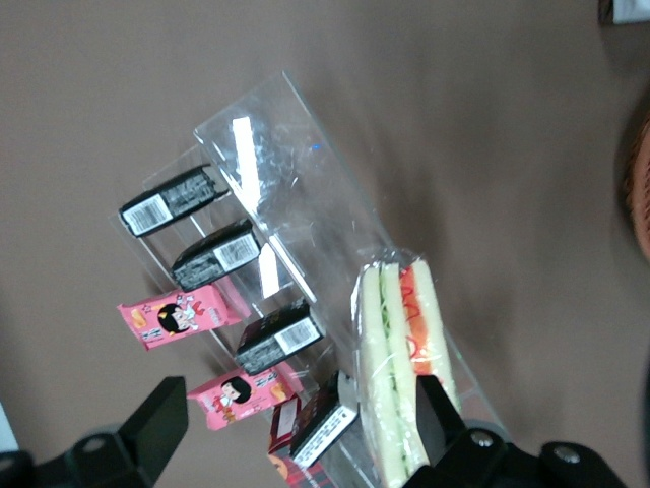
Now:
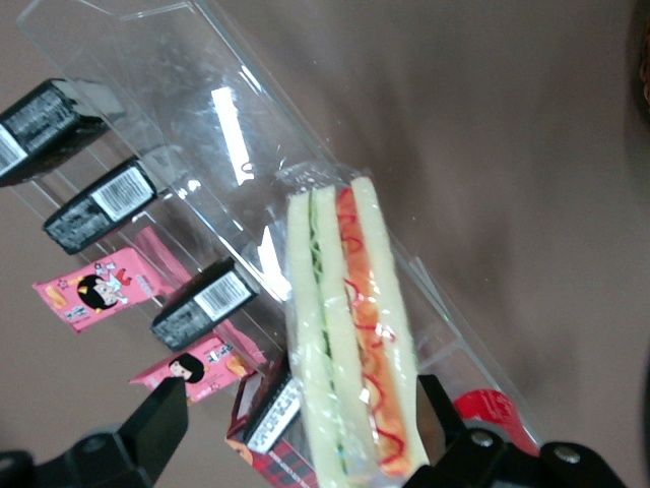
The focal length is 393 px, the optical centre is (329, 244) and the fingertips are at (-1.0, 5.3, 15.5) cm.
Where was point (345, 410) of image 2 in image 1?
[408, 431]
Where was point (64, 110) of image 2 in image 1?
[207, 188]
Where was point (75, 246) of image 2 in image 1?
[192, 286]
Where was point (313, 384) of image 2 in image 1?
[384, 411]
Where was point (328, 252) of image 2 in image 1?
[394, 314]
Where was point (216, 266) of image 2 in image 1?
[292, 312]
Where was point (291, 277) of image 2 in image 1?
[366, 330]
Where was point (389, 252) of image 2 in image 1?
[439, 319]
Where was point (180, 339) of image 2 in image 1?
[257, 366]
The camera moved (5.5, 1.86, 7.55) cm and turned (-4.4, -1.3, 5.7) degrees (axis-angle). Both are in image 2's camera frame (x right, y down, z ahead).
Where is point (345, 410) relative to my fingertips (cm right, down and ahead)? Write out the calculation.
In image 1: (408, 431)
Lens distortion: small
Without the rotation = (408, 431) rotated by (4.4, 1.3, -5.7) degrees = (431, 387)
Shift in x = 431 - 345 = 86 px
Pixels from centre = 431 - 329 = 102 px
Depth = (focal length * move right - pixels from centre * move ahead) / shift = (393 * 5.5 - 102 * 7.55) / 86 = (2161.5 - 770.1) / 86 = 1391.4 / 86 = 16.2 cm
Right of the camera = (x - centre x) * depth / focal length = (345 - 329) * 16.2 / 393 = 0.7 cm
Down from the camera = (y - centre y) * depth / focal length = (410 - 244) * 16.2 / 393 = 6.8 cm
From the fingertips = (right, down, depth) - fingertips = (0.7, 6.8, 16.2) - (-1.0, 5.3, 15.5) = (1.7, 1.5, 0.7) cm
Between the fingers? maybe
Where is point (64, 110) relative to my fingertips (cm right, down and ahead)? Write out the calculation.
In image 1: (207, 188)
Lens distortion: small
Without the rotation = (207, 188) rotated by (4.4, 1.3, -5.7) degrees = (209, 169)
Shift in x = 209 - 64 = 145 px
Pixels from centre = 209 - 329 = -120 px
Depth = (focal length * move right - pixels from centre * move ahead) / shift = (393 * 5.5 - (-120) * 7.55) / 145 = (2161.5 - (-906)) / 145 = 3067.5 / 145 = 21.2 cm
Right of the camera ≈ -14.5 cm
Down from the camera ≈ -7.4 cm
From the fingertips = (right, down, depth) - fingertips = (-14.5, -7.4, 21.2) - (-1.0, 5.3, 15.5) = (-13.5, -12.7, 5.7) cm
Between the fingers? no
